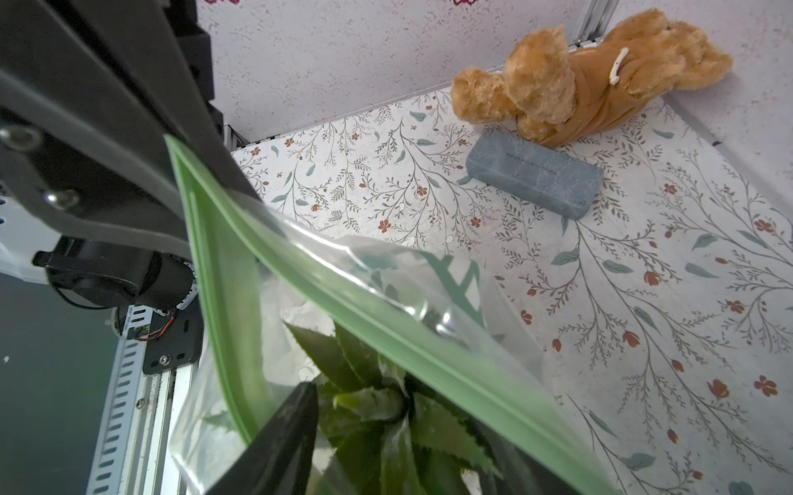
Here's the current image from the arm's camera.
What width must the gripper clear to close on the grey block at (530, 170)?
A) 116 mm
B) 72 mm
B) 72 mm

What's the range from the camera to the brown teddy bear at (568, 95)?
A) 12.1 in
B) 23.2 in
A) 12.1 in

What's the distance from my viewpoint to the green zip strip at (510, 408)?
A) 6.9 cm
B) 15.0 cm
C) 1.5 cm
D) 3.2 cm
A) 6.9 cm

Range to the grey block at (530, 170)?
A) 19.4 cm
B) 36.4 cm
B) 36.4 cm

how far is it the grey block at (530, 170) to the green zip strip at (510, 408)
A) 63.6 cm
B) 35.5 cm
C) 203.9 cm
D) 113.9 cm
B) 35.5 cm

